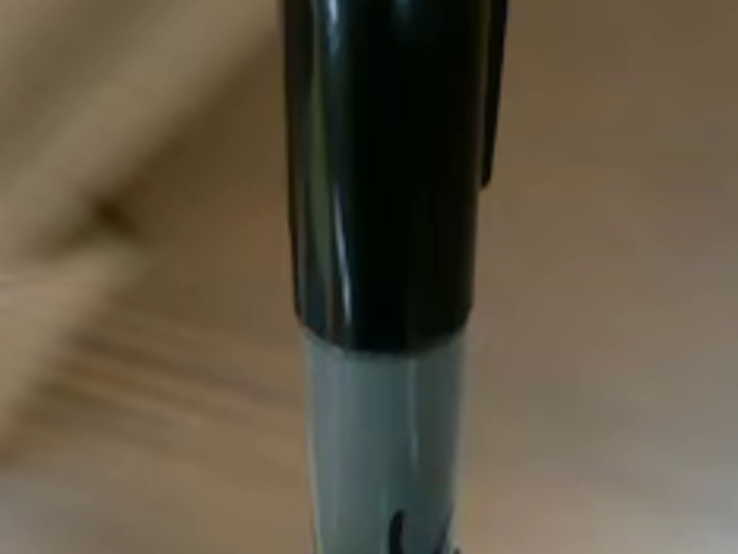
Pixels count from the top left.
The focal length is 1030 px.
### State how much farther from the camera the surface at <159, 115> is than the surface at <400, 362>. Use mm. Just the number.
276

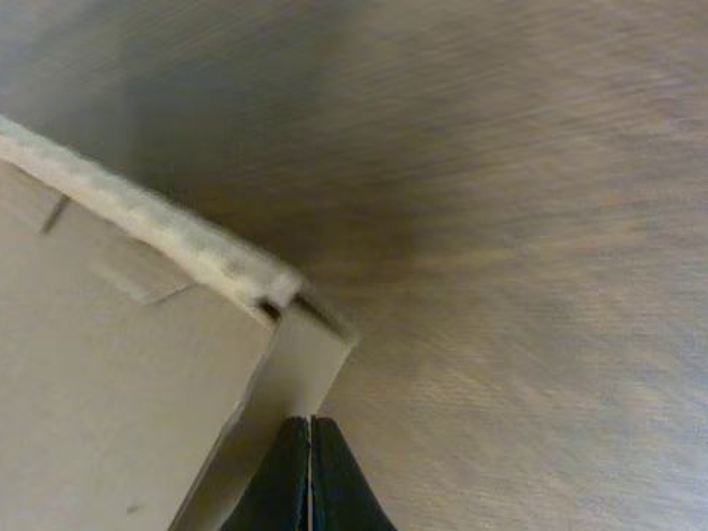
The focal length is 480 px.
### State how much farther from the camera the surface at <16, 114> is than the surface at <416, 398>. Use mm. Just the number.
87

